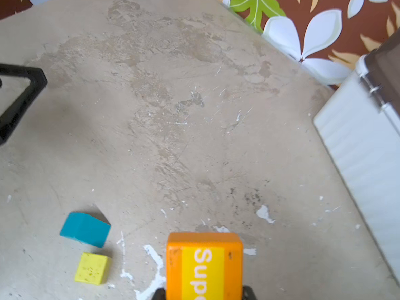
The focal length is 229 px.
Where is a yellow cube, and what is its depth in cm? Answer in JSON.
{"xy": [92, 268], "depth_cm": 26.6}
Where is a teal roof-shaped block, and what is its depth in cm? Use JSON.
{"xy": [85, 228], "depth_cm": 28.5}
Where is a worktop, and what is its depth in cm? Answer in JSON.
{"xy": [156, 108], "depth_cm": 40.1}
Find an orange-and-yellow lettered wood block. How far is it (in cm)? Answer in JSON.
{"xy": [204, 267], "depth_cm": 8.2}
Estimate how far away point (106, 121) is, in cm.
37.4
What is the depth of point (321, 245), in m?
0.36
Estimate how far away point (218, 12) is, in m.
0.54
